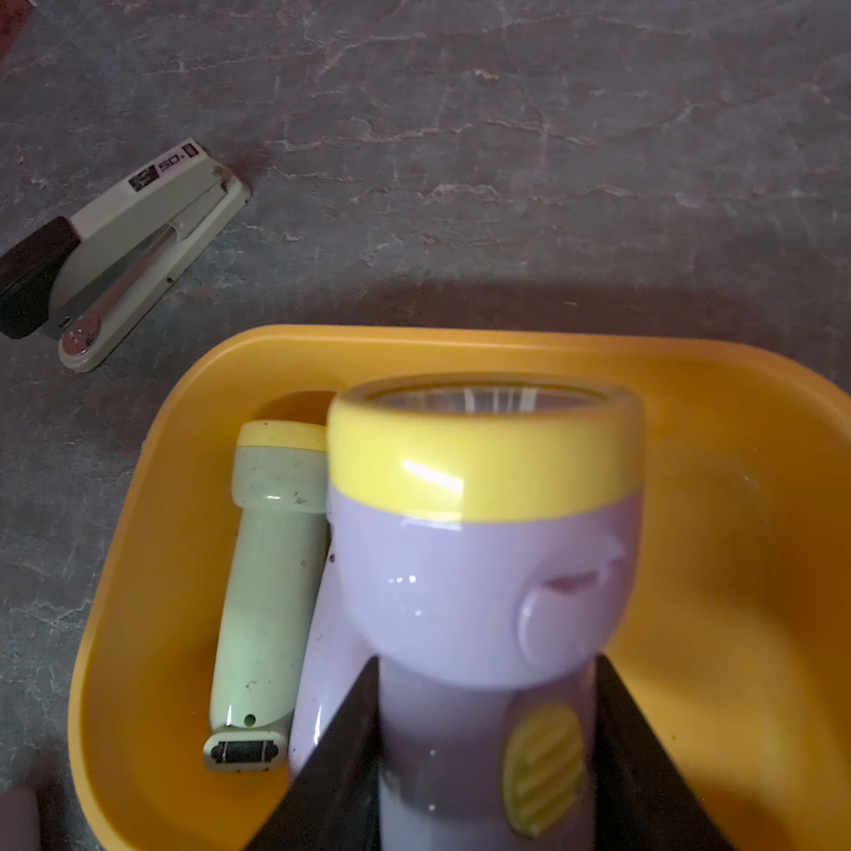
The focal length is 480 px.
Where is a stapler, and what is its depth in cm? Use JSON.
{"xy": [114, 248], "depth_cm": 27.0}
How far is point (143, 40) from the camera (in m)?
0.39
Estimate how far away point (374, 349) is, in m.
0.17
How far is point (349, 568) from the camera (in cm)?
6.6
